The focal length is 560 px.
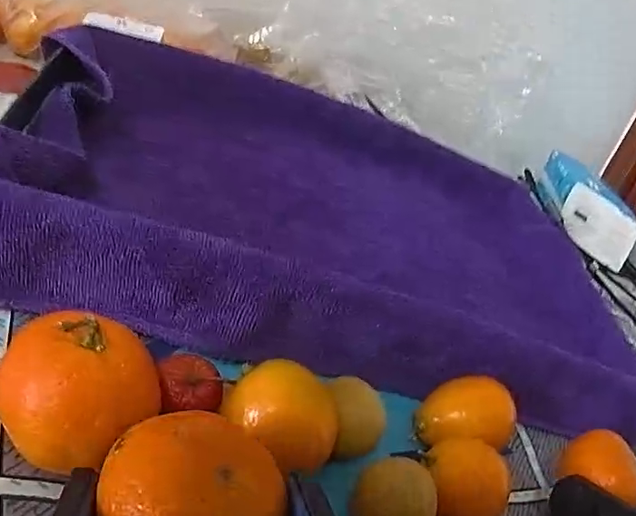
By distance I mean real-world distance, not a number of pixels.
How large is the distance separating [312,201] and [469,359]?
125 mm

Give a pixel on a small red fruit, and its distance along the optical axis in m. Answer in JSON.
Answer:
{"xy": [188, 382], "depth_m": 0.146}

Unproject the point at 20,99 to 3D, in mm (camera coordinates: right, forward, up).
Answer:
(-115, 196, 68)

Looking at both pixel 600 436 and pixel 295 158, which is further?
pixel 295 158

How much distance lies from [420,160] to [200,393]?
0.283 m

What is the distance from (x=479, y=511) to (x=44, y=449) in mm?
130

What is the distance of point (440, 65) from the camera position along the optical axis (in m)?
0.462

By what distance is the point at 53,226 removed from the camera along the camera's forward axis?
14.9cm

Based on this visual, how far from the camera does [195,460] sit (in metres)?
0.096

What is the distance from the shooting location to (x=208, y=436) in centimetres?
10.2

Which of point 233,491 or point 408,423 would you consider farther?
point 408,423

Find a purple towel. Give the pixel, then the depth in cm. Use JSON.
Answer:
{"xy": [247, 219], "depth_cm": 25.0}

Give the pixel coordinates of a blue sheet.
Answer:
[396,430]

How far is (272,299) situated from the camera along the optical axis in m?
0.176

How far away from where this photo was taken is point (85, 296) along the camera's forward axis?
0.161m

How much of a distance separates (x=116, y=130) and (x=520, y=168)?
52.3 cm

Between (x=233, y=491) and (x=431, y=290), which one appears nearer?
(x=233, y=491)

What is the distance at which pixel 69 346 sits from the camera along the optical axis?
11.7 cm

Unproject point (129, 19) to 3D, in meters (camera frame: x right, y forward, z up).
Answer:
(-0.121, 0.349, 0.171)

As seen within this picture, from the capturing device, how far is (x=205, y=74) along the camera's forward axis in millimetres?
324
